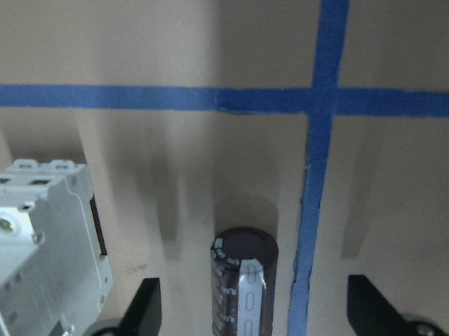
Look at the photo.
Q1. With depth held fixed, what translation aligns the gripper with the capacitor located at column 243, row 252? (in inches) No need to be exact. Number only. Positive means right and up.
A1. +0, +1

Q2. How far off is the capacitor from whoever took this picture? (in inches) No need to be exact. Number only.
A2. 5

